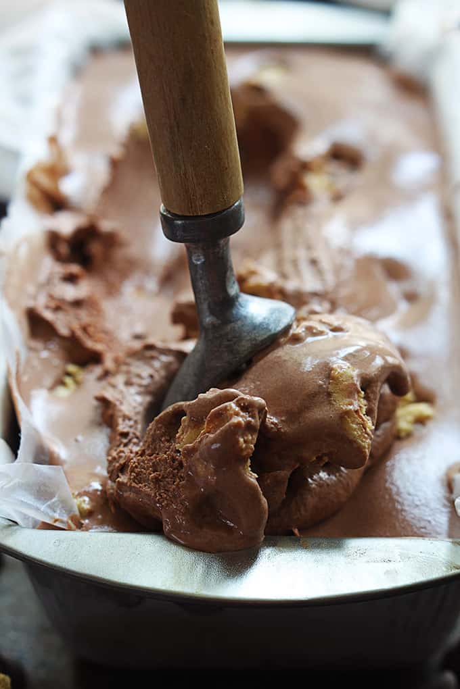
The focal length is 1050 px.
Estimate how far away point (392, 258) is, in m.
0.379
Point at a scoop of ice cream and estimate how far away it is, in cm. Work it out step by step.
Pixel: (258, 427)
Opposite edges: (111, 494), (408, 376)
Size in pixels = sqrt((408 - 111)^2 + (494 - 376)^2) = 320 px
Real size: about 8.3 cm
Depth = focal length * real size / size in pixels = 1050 * 8.3 / 320 = 27.2 cm
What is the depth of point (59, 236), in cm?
38.4
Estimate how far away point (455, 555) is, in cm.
27.0
